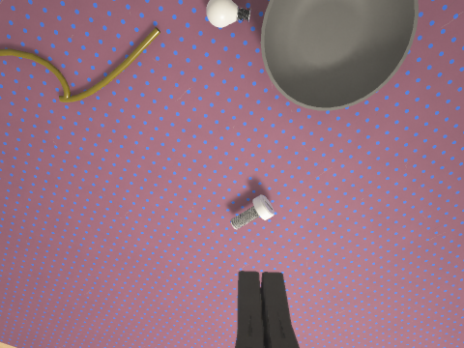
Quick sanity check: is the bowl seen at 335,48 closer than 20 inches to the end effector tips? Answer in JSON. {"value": true}
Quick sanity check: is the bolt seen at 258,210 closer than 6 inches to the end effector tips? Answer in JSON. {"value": false}
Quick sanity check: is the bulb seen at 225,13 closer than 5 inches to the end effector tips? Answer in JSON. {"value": false}
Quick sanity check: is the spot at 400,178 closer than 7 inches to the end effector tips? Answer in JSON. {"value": false}
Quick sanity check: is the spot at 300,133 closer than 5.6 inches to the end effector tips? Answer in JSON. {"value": false}
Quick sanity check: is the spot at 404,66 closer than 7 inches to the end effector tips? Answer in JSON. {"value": false}
